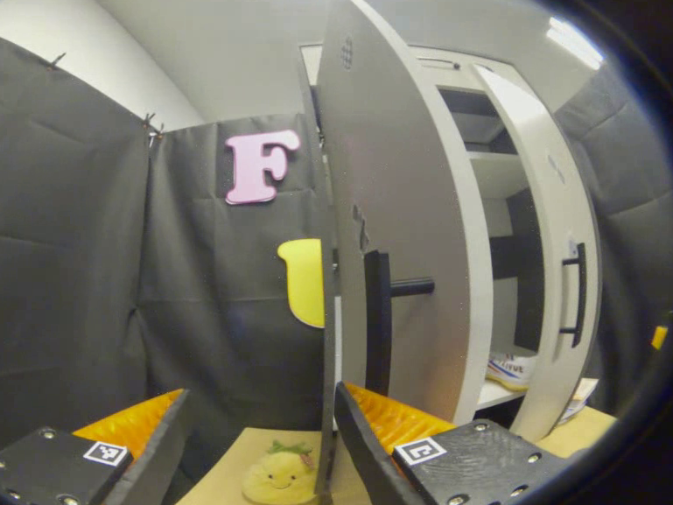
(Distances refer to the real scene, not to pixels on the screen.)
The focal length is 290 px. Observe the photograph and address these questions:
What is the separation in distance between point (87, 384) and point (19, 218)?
1.929 feet

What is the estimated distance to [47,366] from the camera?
1.210ft

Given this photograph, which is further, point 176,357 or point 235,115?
point 235,115

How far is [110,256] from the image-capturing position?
688mm

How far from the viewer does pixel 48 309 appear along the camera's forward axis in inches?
16.53

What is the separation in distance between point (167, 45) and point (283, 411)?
2.832m

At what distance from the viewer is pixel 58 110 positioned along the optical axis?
1.381ft

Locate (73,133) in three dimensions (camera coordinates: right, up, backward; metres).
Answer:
(-0.789, 0.452, -0.512)

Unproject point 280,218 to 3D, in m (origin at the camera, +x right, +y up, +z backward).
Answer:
(-0.192, 0.135, -0.949)

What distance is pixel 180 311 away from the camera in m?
0.833

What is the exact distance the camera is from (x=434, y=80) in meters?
0.441

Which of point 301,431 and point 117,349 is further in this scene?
point 301,431

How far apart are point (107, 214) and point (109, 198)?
7.3 centimetres

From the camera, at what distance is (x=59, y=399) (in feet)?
1.196

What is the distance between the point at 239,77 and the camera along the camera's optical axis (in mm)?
1982

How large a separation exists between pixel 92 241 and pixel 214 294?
0.462 m

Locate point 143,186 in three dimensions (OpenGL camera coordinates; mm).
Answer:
(-742, 304, -878)

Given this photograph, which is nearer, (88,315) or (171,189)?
(88,315)

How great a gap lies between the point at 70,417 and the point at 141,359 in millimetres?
386

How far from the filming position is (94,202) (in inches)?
24.64

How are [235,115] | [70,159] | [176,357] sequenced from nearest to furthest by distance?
[70,159], [176,357], [235,115]

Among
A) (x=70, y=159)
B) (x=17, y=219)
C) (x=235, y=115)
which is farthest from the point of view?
(x=235, y=115)

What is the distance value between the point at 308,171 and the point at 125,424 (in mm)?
1023
